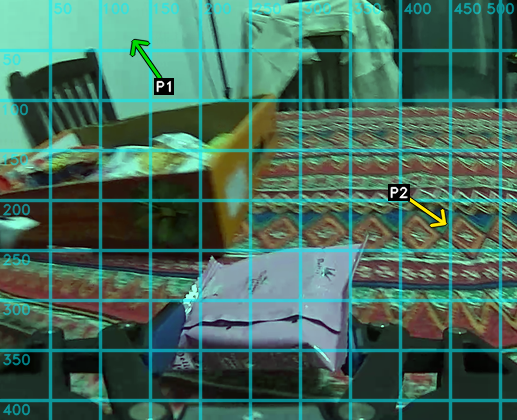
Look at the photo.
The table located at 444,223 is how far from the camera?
about 24.0 centimetres

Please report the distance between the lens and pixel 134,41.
about 137.2 centimetres

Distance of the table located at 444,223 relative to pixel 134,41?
about 152.2 centimetres

